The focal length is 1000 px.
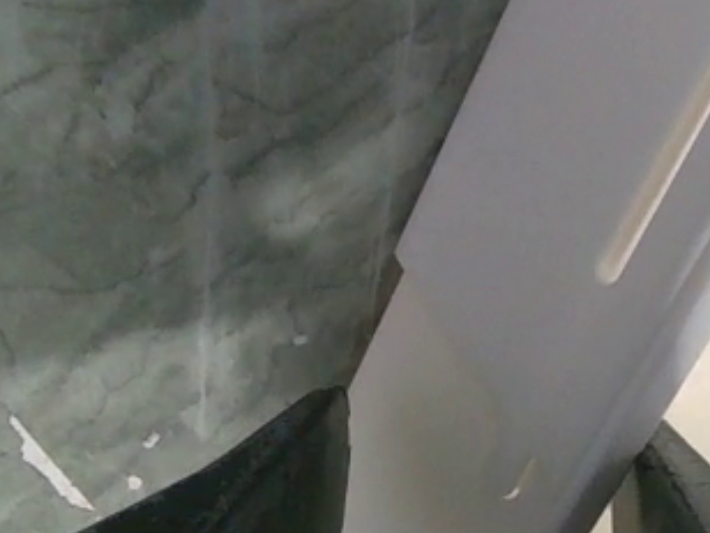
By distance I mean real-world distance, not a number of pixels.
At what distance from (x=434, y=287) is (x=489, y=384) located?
21 millimetres

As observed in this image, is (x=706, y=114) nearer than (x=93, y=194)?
Yes

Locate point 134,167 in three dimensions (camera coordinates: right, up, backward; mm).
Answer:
(-29, 13, -141)

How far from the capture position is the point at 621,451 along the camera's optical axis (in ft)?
0.379

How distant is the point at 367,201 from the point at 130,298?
0.038 metres

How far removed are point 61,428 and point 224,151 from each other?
0.051 meters

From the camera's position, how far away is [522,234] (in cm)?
13.3

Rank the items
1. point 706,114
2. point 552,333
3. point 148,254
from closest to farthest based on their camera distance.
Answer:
1. point 706,114
2. point 552,333
3. point 148,254

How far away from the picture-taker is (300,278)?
6.39 inches

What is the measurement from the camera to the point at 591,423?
116mm

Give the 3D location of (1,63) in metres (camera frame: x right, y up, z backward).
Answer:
(-0.041, 0.024, -0.127)

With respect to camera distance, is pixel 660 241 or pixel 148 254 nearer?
pixel 660 241

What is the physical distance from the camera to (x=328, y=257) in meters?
0.162

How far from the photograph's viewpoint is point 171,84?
0.447 feet

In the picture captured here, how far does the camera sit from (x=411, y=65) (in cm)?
14.8

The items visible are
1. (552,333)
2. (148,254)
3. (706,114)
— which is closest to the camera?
(706,114)

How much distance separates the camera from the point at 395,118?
0.153 meters

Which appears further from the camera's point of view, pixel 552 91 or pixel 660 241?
pixel 552 91

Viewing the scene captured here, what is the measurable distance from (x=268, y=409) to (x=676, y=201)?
0.090 metres

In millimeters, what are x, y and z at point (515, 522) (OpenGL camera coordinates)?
(21, -33, -127)

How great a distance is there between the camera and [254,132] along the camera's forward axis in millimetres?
145

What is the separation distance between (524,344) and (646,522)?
32 mm

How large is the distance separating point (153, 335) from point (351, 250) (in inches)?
1.30
